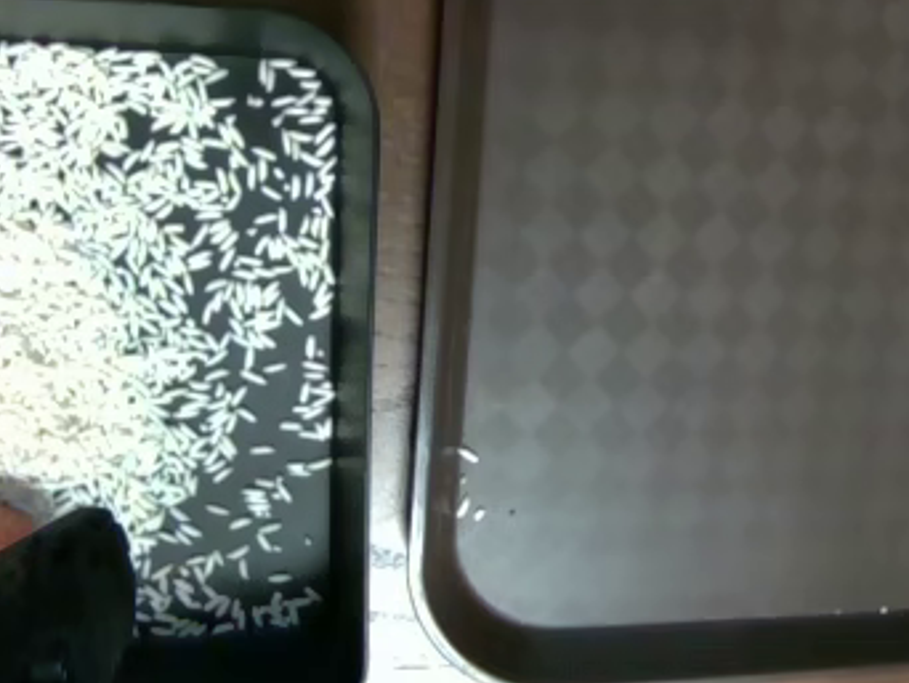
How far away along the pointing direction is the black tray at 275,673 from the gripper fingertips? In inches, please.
About 3.8 inches

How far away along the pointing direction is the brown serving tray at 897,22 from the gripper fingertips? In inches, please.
About 7.7 inches

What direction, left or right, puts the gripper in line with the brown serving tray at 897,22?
Right

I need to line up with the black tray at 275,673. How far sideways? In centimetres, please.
Left 7.2 centimetres

